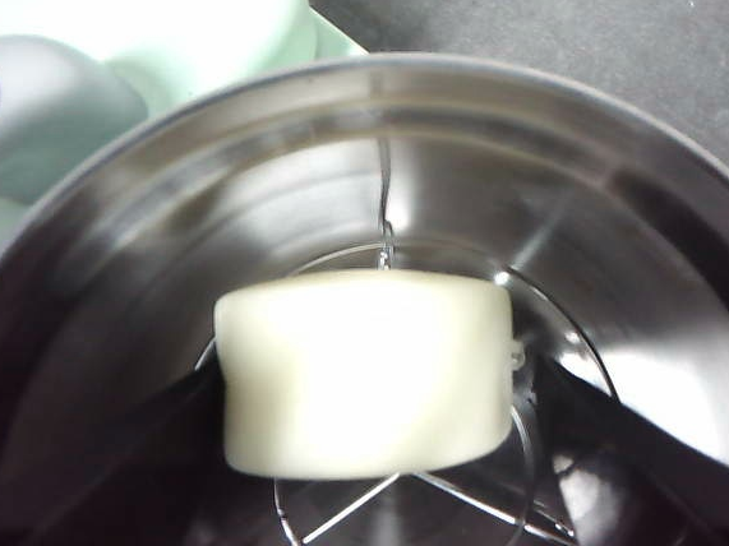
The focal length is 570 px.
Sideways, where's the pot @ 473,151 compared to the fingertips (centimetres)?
Right by 1.6 centimetres.
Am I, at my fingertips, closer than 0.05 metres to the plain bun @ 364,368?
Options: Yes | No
Yes
